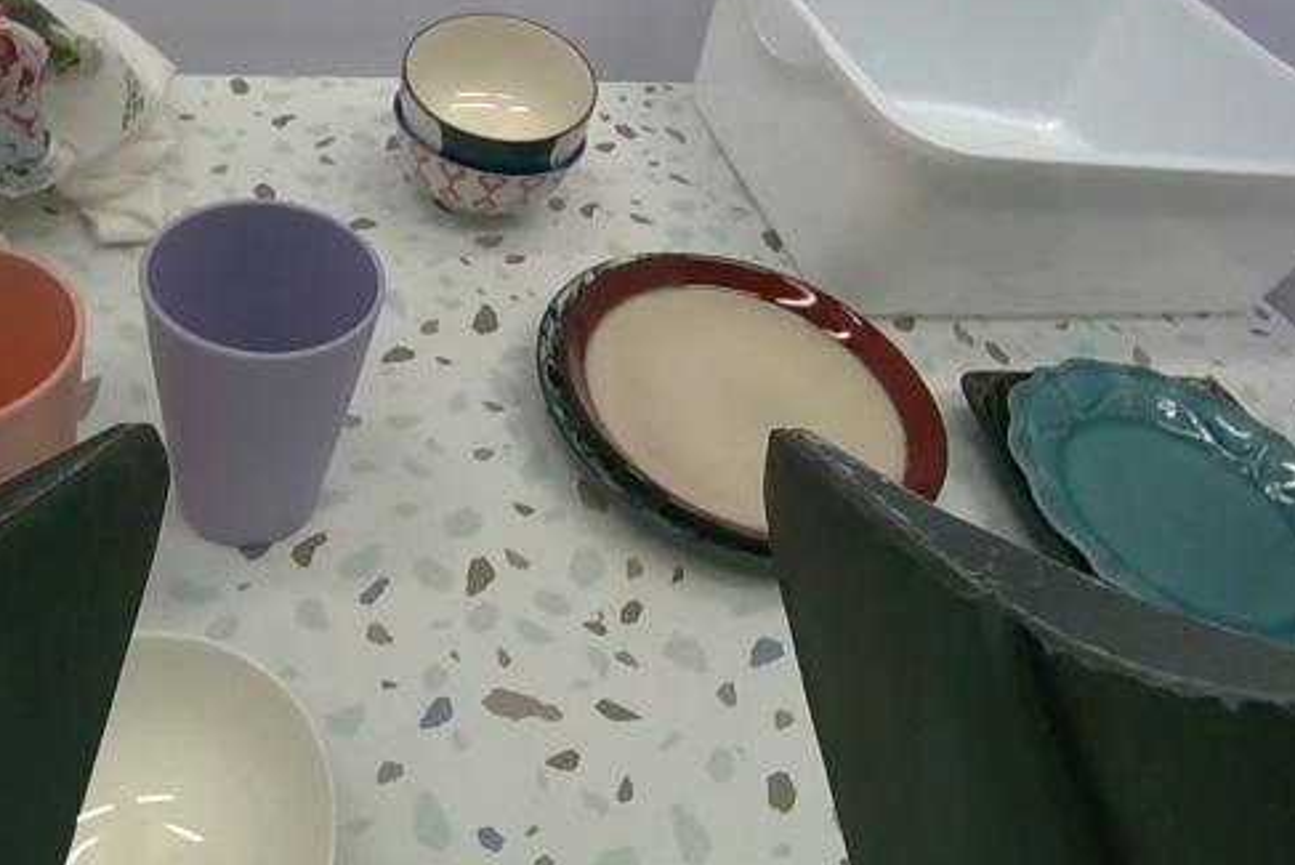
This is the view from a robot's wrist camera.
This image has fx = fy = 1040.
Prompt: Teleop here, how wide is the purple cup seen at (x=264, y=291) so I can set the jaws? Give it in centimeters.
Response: Approximately 7.4 centimeters

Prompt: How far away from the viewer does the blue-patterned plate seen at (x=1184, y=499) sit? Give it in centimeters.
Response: Approximately 55.3 centimeters

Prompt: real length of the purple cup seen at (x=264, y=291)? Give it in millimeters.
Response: Approximately 137 millimeters

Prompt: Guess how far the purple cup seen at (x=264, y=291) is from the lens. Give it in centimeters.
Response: Approximately 41.7 centimeters

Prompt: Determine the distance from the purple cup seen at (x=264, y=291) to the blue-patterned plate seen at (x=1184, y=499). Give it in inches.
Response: Approximately 19.4 inches

